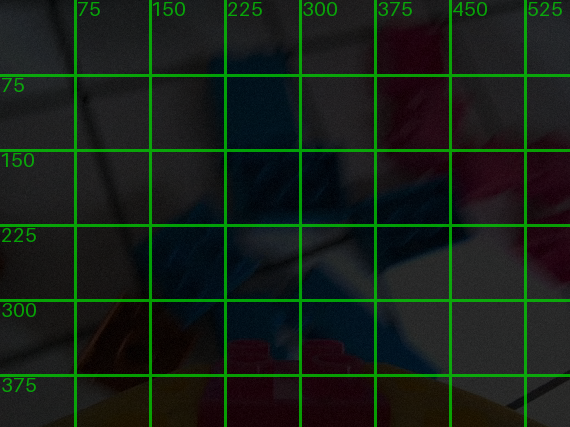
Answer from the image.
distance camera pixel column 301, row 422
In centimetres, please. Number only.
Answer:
5.9
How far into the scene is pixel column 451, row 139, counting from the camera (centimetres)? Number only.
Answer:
19.4
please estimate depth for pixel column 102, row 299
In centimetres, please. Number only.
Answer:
17.0
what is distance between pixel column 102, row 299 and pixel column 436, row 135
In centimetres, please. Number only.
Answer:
15.6
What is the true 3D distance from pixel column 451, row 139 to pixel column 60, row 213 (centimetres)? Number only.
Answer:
16.9
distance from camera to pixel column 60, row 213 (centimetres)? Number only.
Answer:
17.5
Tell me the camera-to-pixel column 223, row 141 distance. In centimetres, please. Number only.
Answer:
17.3
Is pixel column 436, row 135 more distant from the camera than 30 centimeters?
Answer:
no
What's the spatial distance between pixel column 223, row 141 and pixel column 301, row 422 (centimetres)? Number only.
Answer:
13.1
